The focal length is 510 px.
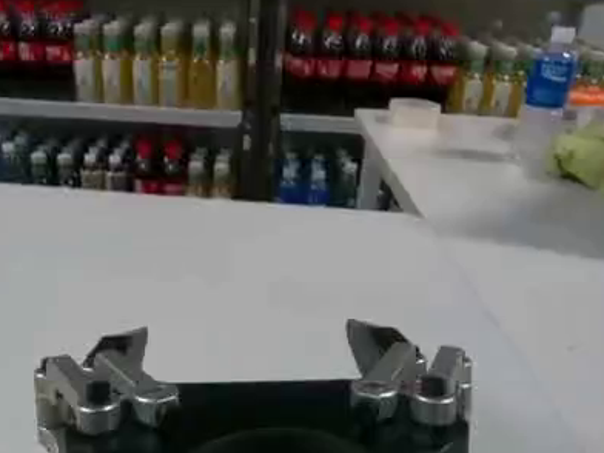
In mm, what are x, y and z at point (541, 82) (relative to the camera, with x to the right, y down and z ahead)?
(359, -218, 821)

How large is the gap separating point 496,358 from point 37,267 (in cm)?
37.7

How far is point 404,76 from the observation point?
1308 mm

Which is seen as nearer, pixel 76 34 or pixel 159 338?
pixel 159 338

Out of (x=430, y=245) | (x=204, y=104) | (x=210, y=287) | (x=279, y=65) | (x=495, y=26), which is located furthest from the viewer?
(x=495, y=26)

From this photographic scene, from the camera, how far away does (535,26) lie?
5.202 ft

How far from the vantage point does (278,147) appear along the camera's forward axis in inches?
49.55

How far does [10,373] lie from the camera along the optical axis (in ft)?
0.99

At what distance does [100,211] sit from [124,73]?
833mm

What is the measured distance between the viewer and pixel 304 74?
50.40 inches

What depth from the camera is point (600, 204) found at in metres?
0.73

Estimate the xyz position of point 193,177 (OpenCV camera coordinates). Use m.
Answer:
(-0.293, -0.130, 1.344)

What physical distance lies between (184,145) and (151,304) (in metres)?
1.05

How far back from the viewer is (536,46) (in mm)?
1352

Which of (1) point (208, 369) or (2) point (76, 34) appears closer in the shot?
(1) point (208, 369)

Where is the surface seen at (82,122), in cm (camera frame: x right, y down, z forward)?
(-66.3, -31.5, 147.2)

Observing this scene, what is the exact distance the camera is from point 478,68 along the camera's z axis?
1.32m

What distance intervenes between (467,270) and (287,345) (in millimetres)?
225

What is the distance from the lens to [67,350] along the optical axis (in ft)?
1.08

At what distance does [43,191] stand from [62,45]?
81.8 cm

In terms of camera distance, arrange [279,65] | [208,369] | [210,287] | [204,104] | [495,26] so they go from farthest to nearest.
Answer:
[495,26] → [204,104] → [279,65] → [210,287] → [208,369]

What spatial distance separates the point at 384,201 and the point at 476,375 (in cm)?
105.2

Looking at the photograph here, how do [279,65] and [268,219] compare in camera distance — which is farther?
[279,65]
